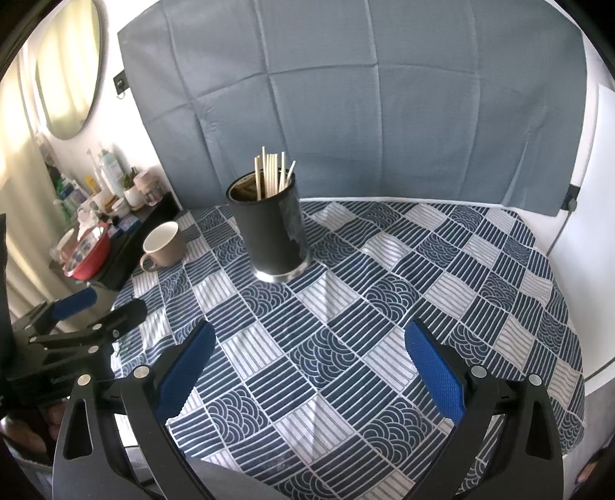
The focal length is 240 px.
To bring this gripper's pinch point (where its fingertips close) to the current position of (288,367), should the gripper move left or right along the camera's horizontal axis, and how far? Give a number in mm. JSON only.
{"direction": "left", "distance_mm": 26}

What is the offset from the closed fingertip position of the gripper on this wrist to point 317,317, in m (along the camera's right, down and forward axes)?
(0.016, 0.057, 0.224)

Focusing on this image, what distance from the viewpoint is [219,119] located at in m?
0.439

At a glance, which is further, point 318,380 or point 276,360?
point 276,360

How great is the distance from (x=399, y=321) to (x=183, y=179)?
0.632 m

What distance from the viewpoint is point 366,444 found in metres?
0.213

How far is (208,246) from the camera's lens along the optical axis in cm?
51.1

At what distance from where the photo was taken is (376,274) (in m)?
0.390

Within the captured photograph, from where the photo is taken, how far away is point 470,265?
0.367 metres

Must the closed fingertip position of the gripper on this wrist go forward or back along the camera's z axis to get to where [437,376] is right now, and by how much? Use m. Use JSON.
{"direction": "back", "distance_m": 0.062}

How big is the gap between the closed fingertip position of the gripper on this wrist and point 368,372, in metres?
0.209

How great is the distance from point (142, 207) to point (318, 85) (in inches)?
23.67

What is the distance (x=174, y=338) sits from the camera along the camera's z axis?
0.355 meters

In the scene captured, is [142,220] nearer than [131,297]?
No

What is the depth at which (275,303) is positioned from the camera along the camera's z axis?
0.382m

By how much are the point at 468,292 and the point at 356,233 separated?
0.249m

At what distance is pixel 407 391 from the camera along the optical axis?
250mm

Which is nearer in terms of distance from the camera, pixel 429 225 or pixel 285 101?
pixel 285 101

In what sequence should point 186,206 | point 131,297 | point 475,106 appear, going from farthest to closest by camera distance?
point 186,206 > point 131,297 > point 475,106

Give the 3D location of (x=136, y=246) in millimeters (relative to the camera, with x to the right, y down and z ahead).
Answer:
(-447, -25, 505)

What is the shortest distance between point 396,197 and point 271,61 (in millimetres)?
407

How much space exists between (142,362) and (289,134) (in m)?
0.533

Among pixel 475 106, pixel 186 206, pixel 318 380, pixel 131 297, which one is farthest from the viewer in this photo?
pixel 186 206

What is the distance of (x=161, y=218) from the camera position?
0.594 meters

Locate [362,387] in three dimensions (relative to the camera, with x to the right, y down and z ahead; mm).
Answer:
(73, 171, 268)

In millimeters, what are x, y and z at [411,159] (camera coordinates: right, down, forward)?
(224, -205, 438)

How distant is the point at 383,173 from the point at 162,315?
1.801 ft
